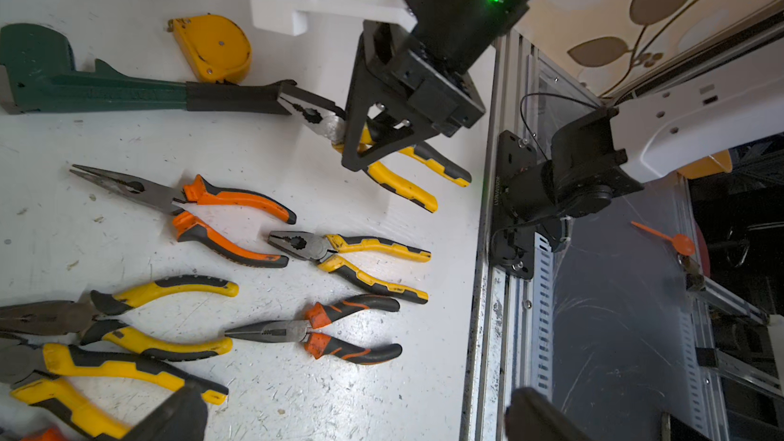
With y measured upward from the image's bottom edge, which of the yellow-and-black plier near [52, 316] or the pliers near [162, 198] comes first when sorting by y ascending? the yellow-and-black plier
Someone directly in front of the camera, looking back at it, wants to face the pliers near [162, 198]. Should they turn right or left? right
